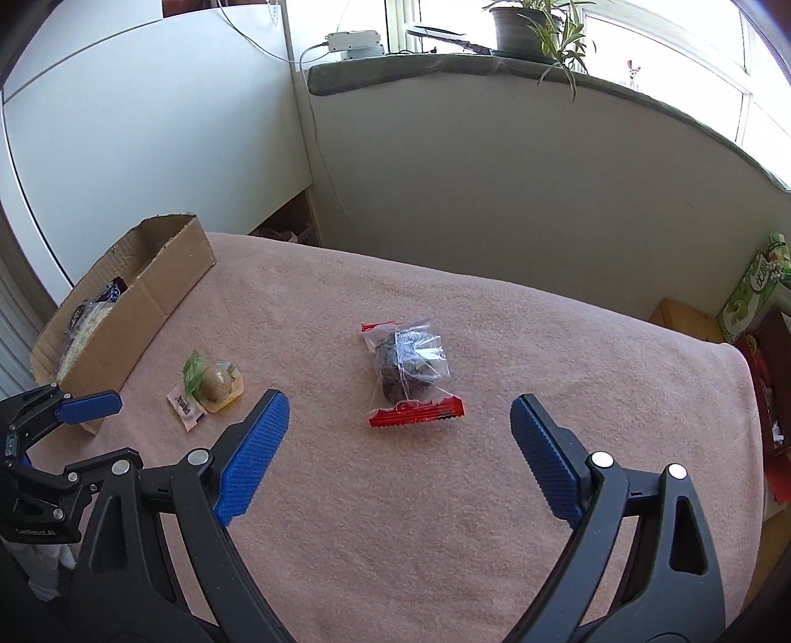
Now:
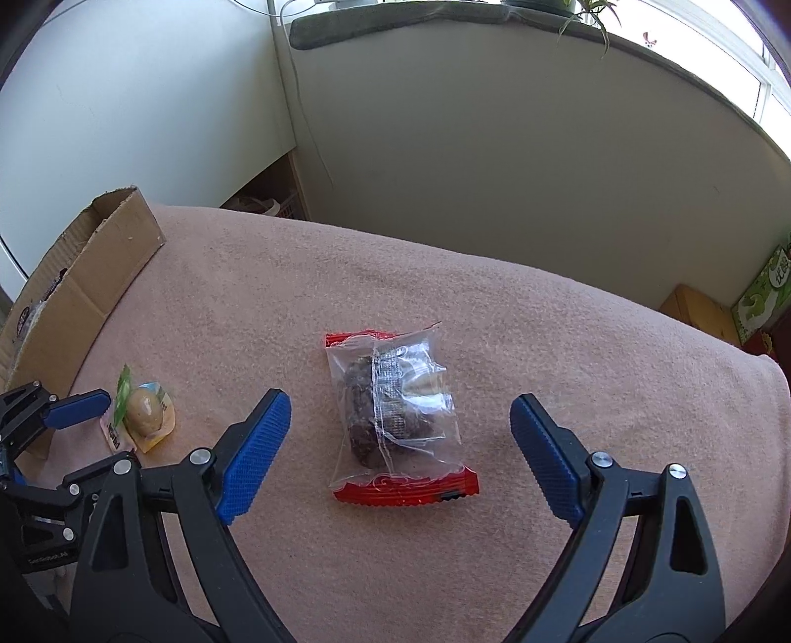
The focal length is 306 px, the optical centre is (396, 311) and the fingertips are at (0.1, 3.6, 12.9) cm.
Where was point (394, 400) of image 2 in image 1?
[409, 353]
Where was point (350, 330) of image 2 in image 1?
[377, 322]
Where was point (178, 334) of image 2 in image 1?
[242, 329]
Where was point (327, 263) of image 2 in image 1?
[358, 280]
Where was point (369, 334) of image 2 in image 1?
[390, 323]
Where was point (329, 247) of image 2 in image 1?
[359, 269]
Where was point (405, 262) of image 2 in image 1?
[413, 279]
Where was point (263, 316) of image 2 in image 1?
[313, 315]
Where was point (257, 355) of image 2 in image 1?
[310, 340]
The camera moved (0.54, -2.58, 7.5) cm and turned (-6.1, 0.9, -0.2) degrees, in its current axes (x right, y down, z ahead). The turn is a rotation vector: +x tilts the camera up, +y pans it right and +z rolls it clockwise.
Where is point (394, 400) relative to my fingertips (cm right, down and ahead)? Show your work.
Match in image 1: (409, 353)
Lens distortion: small
With the camera's turn undone = (409, 353) rotated by (6.1, -0.9, 0.2) degrees = (404, 320)
Parallax in y = 320 − 400 = -80 px
Pixels from centre = 320 − 311 = 9 px
Depth = (focal length × move down − pixels from centre × move ahead) ÷ parallax = (306 × (-2.58) − 9 × 7.5) ÷ (-80) = (-789.48 − 67.5) ÷ (-80) = -856.98 ÷ (-80) = 10.7 cm
Right of the camera = (x − centre x) × depth ÷ focal length = (394 − 396) × 10.7 ÷ 306 = -0.1 cm
Down from the camera = (y − centre y) × depth ÷ focal length = (400 − 311) × 10.7 ÷ 306 = 3.1 cm
From the fingertips = (right, down, depth) − fingertips = (-0.1, 3.1, 10.7) − (0.1, 3.6, 12.9) = (-0.2, -0.5, -2.2) cm
If I closed now, would that point be between the fingertips? yes
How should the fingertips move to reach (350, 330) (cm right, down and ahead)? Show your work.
Match in image 1: (377, 322)
Lens distortion: small
With the camera's turn undone = (377, 322) rotated by (6.1, -0.9, 0.2) degrees = (372, 289)
Parallax in y = 289 − 330 = -41 px
Pixels from centre = 289 − 311 = -22 px
Depth = (focal length × move down − pixels from centre × move ahead) ÷ parallax = (306 × (-2.58) − (-22) × 7.5) ÷ (-41) = (-789.48 − (-165)) ÷ (-41) = -624.48 ÷ (-41) = 15.2 cm
Right of the camera = (x − centre x) × depth ÷ focal length = (350 − 396) × 15.2 ÷ 306 = -2.3 cm
Down from the camera = (y − centre y) × depth ÷ focal length = (330 − 311) × 15.2 ÷ 306 = 0.9 cm
From the fingertips = (right, down, depth) − fingertips = (-2.3, 0.9, 15.2) − (0.1, 3.6, 12.9) = (-2.4, -2.7, 2.3) cm
If I closed now, would that point be between the fingertips? no
